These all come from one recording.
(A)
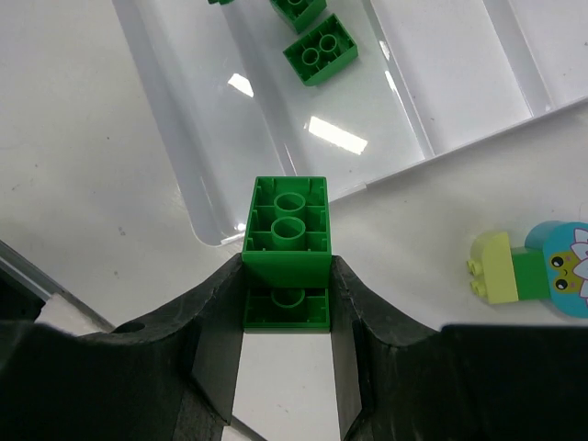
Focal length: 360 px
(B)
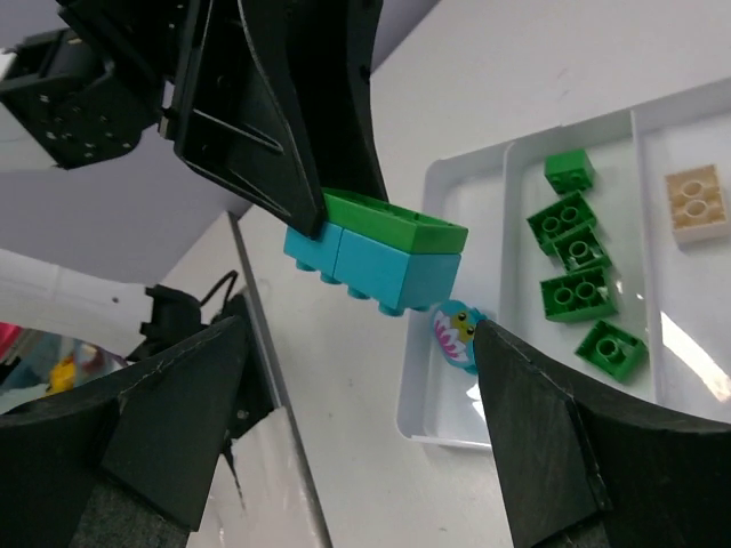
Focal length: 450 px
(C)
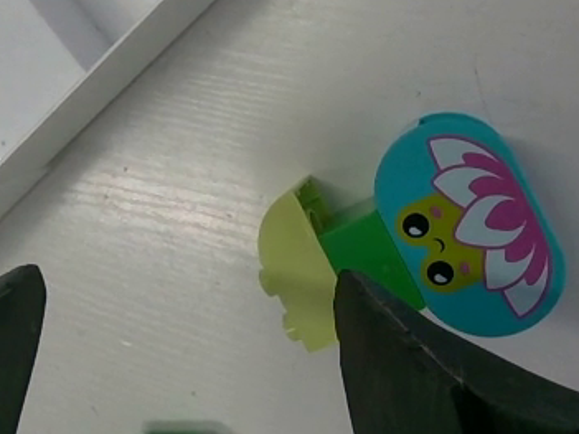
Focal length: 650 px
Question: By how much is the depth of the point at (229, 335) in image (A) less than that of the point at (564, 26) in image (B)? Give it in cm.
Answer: 36.3 cm

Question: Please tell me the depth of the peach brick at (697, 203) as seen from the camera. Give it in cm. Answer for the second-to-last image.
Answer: 30.5 cm

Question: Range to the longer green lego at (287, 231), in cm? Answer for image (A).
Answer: 14.0 cm

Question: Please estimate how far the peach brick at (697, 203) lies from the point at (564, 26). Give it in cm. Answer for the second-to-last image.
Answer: 27.0 cm

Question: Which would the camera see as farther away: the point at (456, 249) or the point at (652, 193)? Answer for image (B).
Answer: the point at (652, 193)

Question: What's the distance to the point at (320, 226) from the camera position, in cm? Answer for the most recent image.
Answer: 20.1 cm

